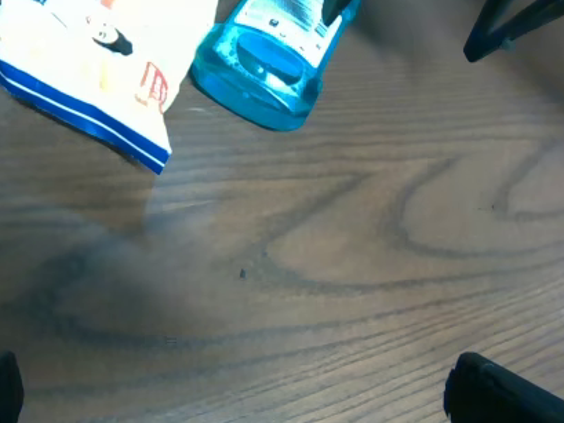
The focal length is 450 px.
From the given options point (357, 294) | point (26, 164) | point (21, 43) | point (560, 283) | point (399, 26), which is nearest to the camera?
point (21, 43)

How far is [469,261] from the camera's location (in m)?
0.30

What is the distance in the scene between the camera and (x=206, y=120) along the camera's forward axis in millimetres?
267

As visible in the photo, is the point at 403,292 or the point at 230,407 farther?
the point at 403,292

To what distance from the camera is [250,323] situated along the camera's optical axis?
228mm

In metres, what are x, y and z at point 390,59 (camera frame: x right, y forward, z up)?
(0.082, 0.354, 0.116)

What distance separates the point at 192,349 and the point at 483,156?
260 mm

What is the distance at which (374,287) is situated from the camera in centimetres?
26.6

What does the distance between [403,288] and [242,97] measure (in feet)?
0.49

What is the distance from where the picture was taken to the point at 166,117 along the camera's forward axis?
0.843ft

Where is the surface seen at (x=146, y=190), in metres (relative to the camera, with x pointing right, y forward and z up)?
(-0.073, 0.234, 0.011)

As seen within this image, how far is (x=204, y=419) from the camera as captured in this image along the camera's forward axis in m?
0.20

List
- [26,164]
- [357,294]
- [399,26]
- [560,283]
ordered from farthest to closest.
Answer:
[399,26]
[560,283]
[357,294]
[26,164]

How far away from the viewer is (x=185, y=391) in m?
0.20

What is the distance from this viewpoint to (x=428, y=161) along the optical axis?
0.33 metres

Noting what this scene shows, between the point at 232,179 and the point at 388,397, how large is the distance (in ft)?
0.48

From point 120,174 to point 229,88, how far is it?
83 millimetres

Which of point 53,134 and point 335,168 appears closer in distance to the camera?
point 53,134

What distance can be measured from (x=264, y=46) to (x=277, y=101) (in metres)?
0.03

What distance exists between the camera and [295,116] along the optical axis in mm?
273

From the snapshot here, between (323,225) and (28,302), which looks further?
(323,225)

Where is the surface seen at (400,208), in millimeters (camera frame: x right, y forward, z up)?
(75, 298, 2)

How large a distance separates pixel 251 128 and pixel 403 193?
0.11 metres
